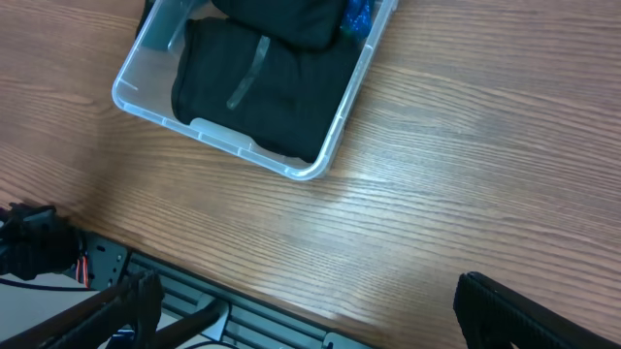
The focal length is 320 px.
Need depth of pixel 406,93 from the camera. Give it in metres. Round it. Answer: Estimated at 0.44 m.
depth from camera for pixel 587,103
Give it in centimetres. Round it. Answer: Roughly 39 cm.
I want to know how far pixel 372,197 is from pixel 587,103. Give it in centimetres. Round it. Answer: Roughly 29 cm.
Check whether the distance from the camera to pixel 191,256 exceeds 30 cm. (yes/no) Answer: Yes
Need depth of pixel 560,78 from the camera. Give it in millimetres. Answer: Around 405 mm.
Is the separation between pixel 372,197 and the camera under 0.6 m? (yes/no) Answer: Yes
